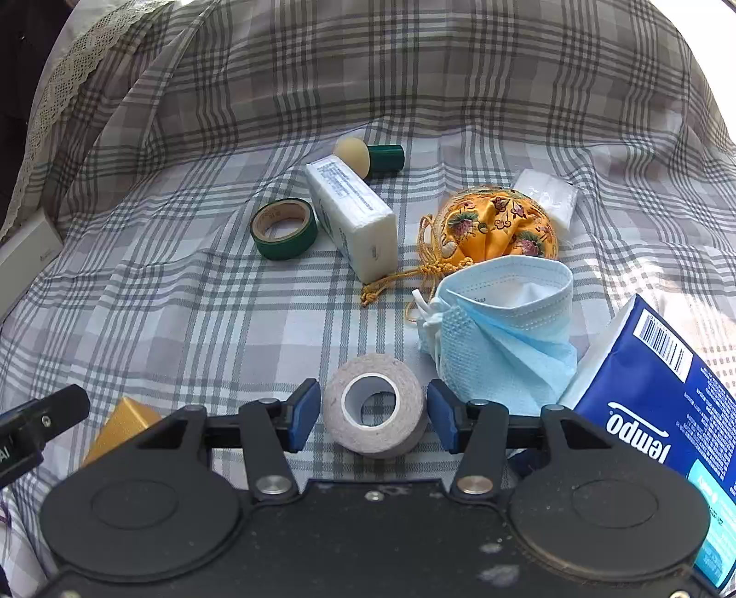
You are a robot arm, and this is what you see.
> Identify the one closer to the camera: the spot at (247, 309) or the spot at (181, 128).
spot at (247, 309)
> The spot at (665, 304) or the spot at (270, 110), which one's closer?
spot at (665, 304)
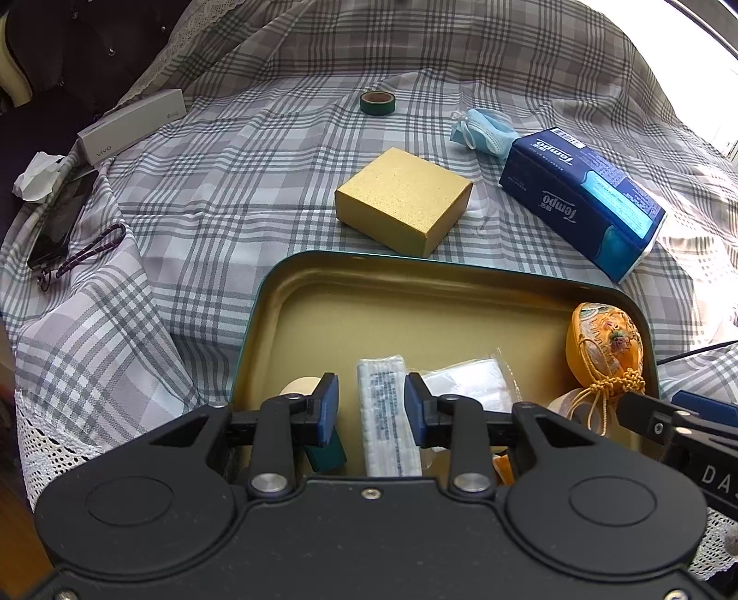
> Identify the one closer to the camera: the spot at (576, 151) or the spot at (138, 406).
spot at (138, 406)
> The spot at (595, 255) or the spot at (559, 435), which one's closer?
spot at (559, 435)
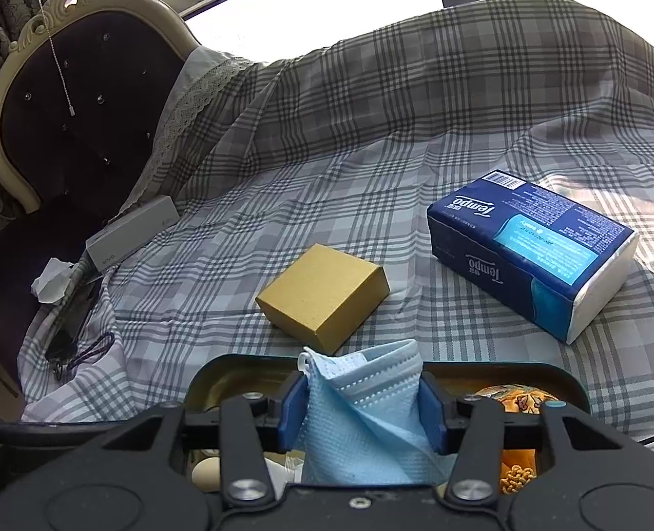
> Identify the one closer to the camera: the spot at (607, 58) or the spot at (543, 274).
spot at (543, 274)
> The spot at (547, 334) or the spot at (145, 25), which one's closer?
spot at (547, 334)
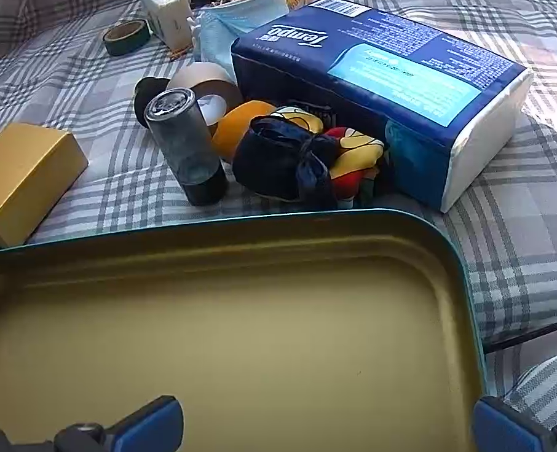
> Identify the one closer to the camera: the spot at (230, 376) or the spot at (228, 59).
spot at (230, 376)
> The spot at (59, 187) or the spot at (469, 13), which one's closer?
spot at (59, 187)
